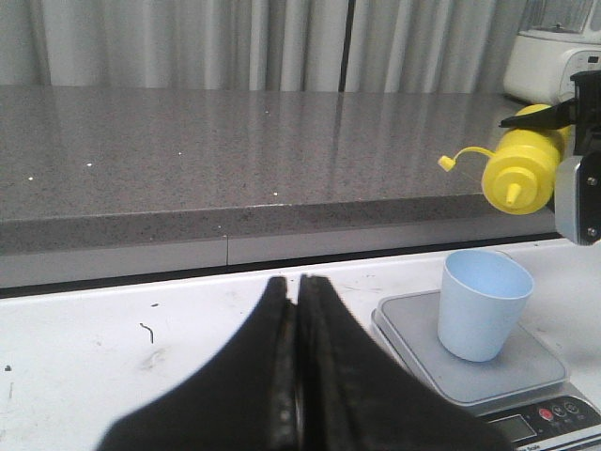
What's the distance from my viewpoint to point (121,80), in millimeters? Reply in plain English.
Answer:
Point (121,80) sits 1109 mm from the camera.
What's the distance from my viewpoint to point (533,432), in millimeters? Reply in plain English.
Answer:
Point (533,432) sits 382 mm from the camera.
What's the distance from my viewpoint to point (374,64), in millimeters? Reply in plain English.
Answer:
Point (374,64) sits 1244 mm from the camera.
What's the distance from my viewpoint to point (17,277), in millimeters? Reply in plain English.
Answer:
Point (17,277) sits 520 mm from the camera.
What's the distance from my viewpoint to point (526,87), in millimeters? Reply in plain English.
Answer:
Point (526,87) sits 1198 mm from the camera.
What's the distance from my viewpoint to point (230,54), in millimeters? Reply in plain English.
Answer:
Point (230,54) sits 1138 mm from the camera.
